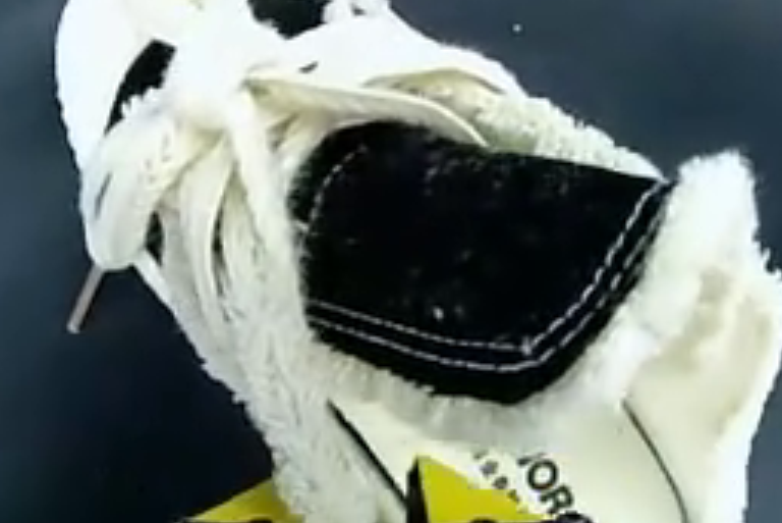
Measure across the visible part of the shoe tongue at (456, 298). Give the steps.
Actual span: about 3.3 cm
Edge pixels: (437, 388), (489, 152)
Apparent span = sqrt((489 - 437)^2 + (388 - 152)^2) = 242 px
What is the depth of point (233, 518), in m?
0.091
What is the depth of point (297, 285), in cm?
9.1
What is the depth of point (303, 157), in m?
0.097
